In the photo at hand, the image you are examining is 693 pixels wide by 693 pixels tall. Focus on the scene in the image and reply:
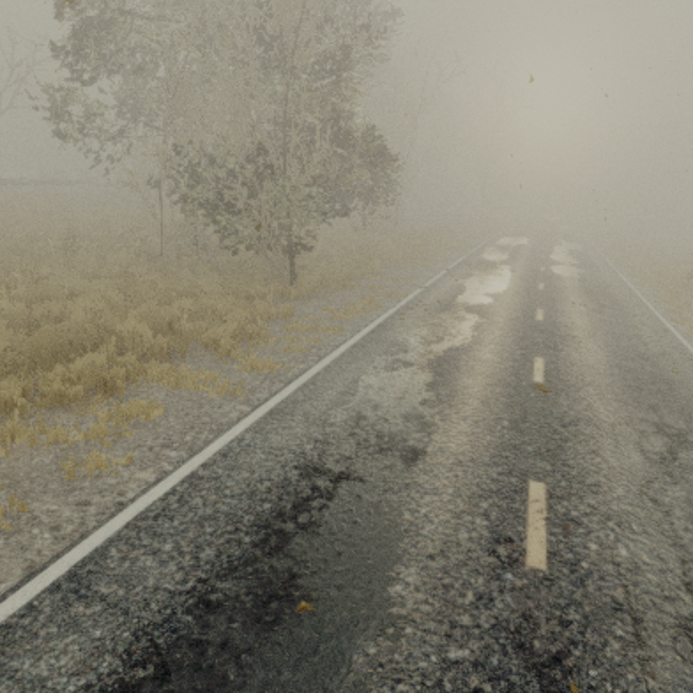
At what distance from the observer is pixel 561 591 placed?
4647mm

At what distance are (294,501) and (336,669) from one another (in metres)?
2.00

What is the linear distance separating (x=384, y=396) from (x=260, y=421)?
1896 millimetres

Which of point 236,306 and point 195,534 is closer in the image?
point 195,534

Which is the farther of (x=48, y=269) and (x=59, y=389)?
(x=48, y=269)

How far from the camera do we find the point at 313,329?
12.5 m

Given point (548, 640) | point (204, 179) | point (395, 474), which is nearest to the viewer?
point (548, 640)

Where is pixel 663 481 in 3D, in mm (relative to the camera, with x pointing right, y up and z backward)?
(3737, -1570, -6476)

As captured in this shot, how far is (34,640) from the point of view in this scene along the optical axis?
13.7 ft

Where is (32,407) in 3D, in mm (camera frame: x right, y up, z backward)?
(-3984, -726, -7913)

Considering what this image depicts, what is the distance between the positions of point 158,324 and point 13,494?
5773mm

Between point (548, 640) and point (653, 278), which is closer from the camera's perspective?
point (548, 640)

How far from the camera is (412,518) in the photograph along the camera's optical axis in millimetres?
5520

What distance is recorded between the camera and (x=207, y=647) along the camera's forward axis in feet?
13.4

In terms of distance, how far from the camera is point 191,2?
1568 cm

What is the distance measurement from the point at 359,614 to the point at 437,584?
0.70 metres

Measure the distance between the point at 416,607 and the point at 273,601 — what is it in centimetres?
106

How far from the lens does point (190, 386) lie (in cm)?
890

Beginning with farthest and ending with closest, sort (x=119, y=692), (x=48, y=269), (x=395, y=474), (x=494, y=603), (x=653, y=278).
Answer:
(x=653, y=278)
(x=48, y=269)
(x=395, y=474)
(x=494, y=603)
(x=119, y=692)

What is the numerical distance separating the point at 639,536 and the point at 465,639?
2.35m

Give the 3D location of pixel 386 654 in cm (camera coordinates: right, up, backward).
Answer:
(29, -203, -403)
